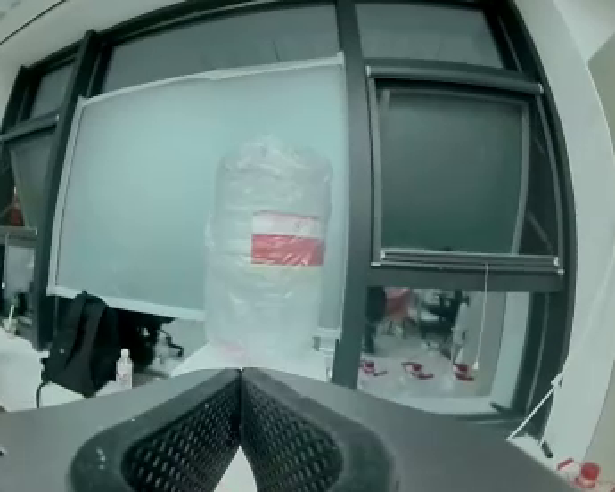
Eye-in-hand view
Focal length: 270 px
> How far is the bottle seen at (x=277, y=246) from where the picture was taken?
0.490 metres
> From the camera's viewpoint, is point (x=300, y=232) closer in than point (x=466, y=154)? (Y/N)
Y
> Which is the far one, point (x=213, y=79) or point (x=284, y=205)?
point (x=213, y=79)
